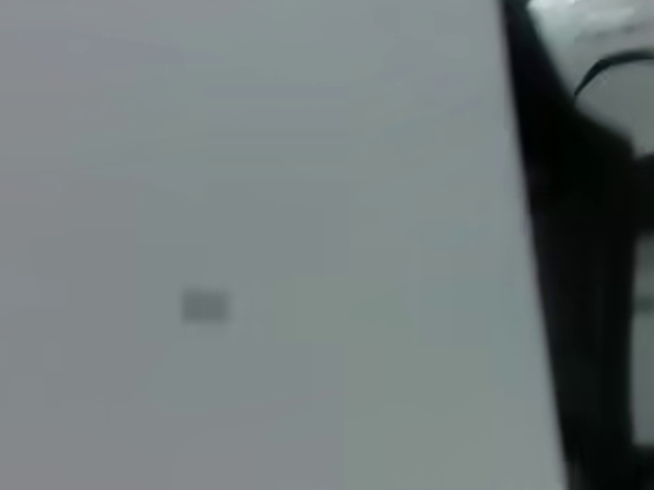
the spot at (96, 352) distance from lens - 84.0 centimetres
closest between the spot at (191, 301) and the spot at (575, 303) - the spot at (191, 301)
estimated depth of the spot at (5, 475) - 85.4 centimetres
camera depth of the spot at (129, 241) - 83.0 centimetres
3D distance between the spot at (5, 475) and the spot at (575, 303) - 86.7 centimetres
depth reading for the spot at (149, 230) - 82.8 centimetres
